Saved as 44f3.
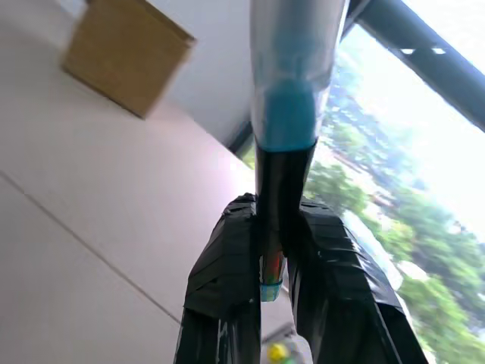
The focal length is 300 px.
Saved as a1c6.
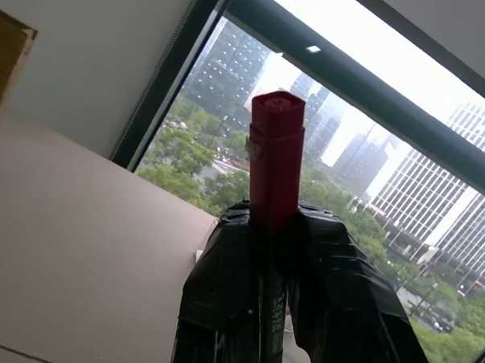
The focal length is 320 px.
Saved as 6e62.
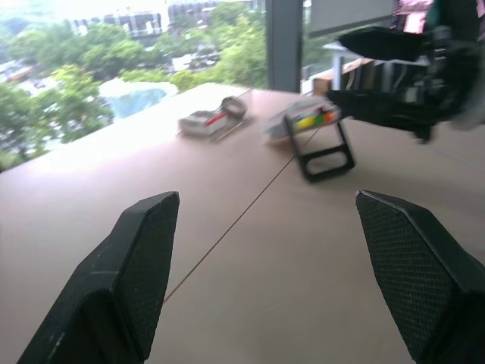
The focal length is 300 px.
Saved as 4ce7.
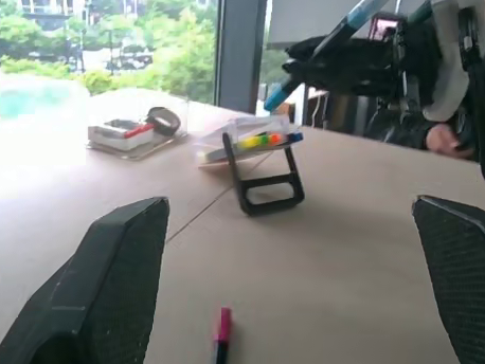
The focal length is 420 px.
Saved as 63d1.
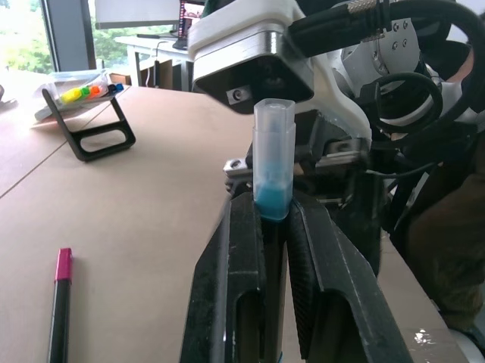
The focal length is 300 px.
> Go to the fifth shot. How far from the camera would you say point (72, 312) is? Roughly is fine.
198mm.
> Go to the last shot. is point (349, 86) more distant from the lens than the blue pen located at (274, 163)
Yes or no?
Yes.
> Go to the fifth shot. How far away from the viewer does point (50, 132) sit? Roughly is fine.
425mm.
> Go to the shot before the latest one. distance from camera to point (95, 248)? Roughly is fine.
72mm.
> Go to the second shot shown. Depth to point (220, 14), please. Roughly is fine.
794mm.
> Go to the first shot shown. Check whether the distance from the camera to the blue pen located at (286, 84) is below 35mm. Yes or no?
No.
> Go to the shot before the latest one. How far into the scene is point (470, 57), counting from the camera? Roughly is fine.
240mm.
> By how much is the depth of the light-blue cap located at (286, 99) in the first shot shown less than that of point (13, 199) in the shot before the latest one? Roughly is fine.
389mm.
